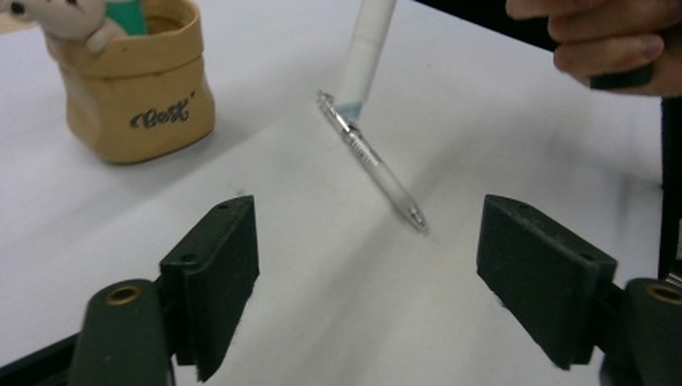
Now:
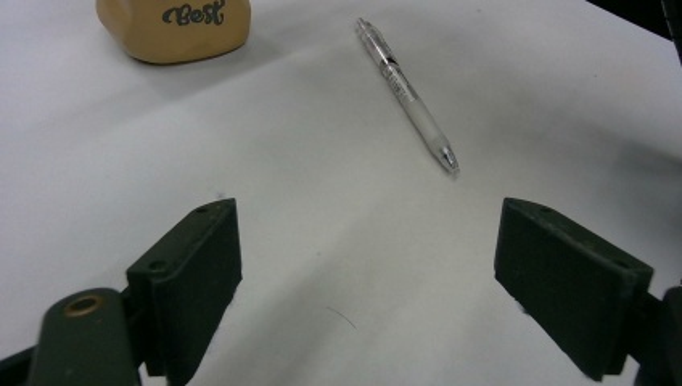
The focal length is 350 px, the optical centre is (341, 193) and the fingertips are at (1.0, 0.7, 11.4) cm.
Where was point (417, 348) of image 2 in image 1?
out of view
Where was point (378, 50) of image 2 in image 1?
[339, 119]
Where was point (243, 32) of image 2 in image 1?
[209, 123]
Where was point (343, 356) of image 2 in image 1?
out of view
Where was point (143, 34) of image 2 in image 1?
[114, 140]
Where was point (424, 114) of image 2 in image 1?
[389, 177]
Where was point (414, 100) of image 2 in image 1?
[378, 164]
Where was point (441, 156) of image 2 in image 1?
[410, 216]
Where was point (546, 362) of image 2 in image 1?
out of view
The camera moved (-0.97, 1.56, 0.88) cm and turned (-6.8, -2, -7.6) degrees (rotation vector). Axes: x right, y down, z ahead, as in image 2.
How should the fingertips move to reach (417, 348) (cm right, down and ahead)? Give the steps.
In image 1: out of view, so can't triangulate
Depth by eye ≈ 14.4 cm
Right of the camera = (x − centre x) × depth ÷ focal length = (417 − 341) × 14.4 ÷ 350 = 3.1 cm
Down from the camera = (y − centre y) × depth ÷ focal length = (348 − 193) × 14.4 ÷ 350 = 6.4 cm
From the fingertips = (right, down, depth) − fingertips = (3.1, 6.4, 14.4) − (1.0, 0.7, 11.4) = (2.1, 5.7, 3.0) cm
Is that point where the fingertips would close? no
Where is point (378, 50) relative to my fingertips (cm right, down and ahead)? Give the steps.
In image 1: (339, 119)
Lens distortion: small
With the camera's turn undone = (339, 119) rotated by (6.8, 2, 7.6) degrees = (364, 76)
Disparity in y = 76 − 50 = 26 px
Pixels from centre = 76 − 193 = -117 px
Depth = (focal length × move down − pixels from centre × move ahead) ÷ disparity = (350 × 1.56 − (-117) × 0.88) ÷ 26 = (546 − (-102.96)) ÷ 26 = 648.96 ÷ 26 = 25.0 cm
Right of the camera = (x − centre x) × depth ÷ focal length = (378 − 341) × 25.0 ÷ 350 = 2.6 cm
Down from the camera = (y − centre y) × depth ÷ focal length = (50 − 193) × 25.0 ÷ 350 = -10.2 cm
From the fingertips = (right, down, depth) − fingertips = (2.6, -10.2, 25.0) − (1.0, 0.7, 11.4) = (1.6, -10.9, 13.6) cm
Is that point where the fingertips would close? no
